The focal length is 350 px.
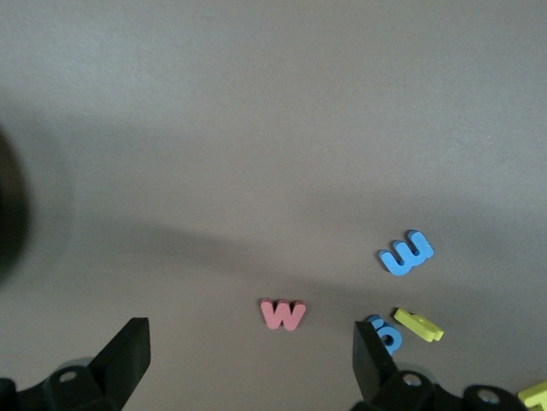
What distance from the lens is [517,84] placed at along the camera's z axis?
0.249 m

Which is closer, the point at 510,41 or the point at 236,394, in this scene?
the point at 510,41

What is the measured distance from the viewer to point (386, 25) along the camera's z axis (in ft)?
0.802

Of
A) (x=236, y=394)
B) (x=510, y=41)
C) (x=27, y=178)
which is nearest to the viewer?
(x=510, y=41)

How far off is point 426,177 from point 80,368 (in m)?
0.247

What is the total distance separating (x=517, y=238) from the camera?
0.270 meters

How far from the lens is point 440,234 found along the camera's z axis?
0.272m

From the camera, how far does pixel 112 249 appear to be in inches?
11.14

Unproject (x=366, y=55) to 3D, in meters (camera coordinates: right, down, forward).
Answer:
(0.067, -0.108, 0.249)

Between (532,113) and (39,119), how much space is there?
37.1 cm

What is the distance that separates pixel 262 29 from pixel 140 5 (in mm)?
90

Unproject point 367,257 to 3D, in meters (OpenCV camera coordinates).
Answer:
(0.075, 0.042, 0.277)

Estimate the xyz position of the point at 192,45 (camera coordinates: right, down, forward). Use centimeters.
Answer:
(-5.9, -11.7, 25.2)

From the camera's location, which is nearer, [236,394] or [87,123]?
[87,123]

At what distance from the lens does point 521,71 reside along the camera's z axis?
0.247m

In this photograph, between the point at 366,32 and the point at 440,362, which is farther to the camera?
the point at 440,362

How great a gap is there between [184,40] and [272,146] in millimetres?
100

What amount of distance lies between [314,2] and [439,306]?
0.255m

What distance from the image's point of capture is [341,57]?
0.818 feet

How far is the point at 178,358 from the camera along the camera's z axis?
0.985 feet

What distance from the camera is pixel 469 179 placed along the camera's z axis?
0.263m

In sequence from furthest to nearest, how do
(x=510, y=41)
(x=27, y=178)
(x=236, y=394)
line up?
(x=236, y=394)
(x=27, y=178)
(x=510, y=41)

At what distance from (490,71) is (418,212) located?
11.3 centimetres
